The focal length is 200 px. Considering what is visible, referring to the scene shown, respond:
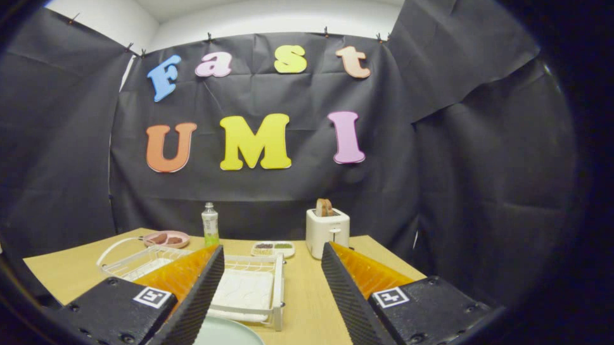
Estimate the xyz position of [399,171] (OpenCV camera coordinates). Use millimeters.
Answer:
(475, -1, 965)

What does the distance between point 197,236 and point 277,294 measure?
740 millimetres

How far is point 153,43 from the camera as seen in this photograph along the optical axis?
2.745 feet

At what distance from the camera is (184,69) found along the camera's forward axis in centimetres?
84.2

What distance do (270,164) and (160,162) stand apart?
21.88 inches

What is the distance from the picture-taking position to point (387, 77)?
3.206ft

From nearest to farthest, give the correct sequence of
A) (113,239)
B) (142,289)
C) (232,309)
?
(142,289), (232,309), (113,239)

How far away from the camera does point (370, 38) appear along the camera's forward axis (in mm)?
990

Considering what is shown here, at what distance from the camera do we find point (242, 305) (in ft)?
0.96

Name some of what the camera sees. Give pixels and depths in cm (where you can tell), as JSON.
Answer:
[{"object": "coated wire rack", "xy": [251, 288]}, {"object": "smooth plastic toaster", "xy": [327, 232], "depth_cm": 61.3}]

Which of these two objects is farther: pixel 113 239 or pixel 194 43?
pixel 194 43

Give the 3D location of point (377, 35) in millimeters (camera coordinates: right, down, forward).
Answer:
(515, -1014, 975)

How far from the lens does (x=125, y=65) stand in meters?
0.69

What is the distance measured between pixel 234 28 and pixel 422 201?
1.61m

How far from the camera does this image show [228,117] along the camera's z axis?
878 millimetres

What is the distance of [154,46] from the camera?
833mm

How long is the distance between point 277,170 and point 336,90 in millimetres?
550

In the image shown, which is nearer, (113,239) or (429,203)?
(113,239)
